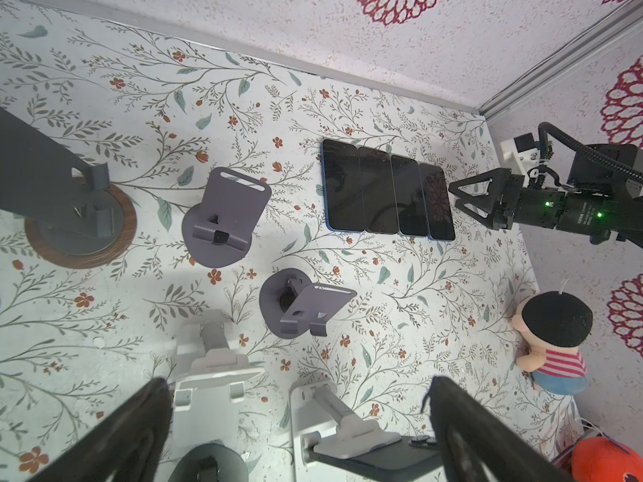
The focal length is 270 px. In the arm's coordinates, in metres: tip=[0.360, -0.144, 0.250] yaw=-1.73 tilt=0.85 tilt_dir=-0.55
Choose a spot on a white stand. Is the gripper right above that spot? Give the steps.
White stand: at (215, 370)
Where the gripper would land: (229, 357)
Error right in the image ~ -0.012 m
Error up in the image ~ -0.007 m
Image right, in the arm's axes = (cos(yaw), sin(yaw)) = (cos(-1.73), sin(-1.73)) = (-0.159, -0.987)
Image up, in the arm's axes = (-sin(yaw), cos(yaw)) = (0.987, -0.159)
Move = error right * image right + error up * image up = -0.012 * (-0.159, -0.987) + (-0.007) * (0.987, -0.159) = (-0.005, 0.013) m
New position = tip + move = (0.360, -0.144) + (-0.005, 0.013) = (0.355, -0.131) m
Length of the move = sqrt((-0.005)**2 + 0.013**2) = 0.014 m
Lined up (within 0.02 m)? 0.014 < 0.02, so yes
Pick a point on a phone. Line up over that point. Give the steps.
Phone: at (381, 215)
Where the gripper would land: (229, 357)
Error right in the image ~ 0.253 m
Error up in the image ~ 0.195 m
Image right, in the arm's axes = (cos(yaw), sin(yaw)) = (cos(-1.73), sin(-1.73)) = (-0.159, -0.987)
Image up, in the arm's axes = (-sin(yaw), cos(yaw)) = (0.987, -0.159)
Move = error right * image right + error up * image up = 0.253 * (-0.159, -0.987) + 0.195 * (0.987, -0.159) = (0.152, -0.281) m
New position = tip + move = (0.360, -0.144) + (0.152, -0.281) = (0.512, -0.425) m
Length of the move = sqrt(0.152**2 + (-0.281)**2) = 0.319 m
Lined up to begin with (within 0.02 m)? 0.319 >= 0.02, so no
